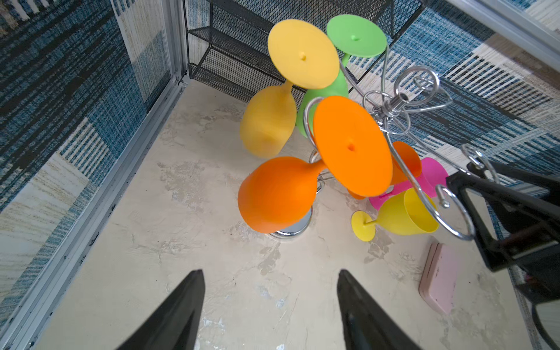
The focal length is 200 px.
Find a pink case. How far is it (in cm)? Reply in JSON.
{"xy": [436, 289], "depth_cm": 48.5}
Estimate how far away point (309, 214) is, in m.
0.474
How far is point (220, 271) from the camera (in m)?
0.387
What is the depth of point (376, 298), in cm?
46.0
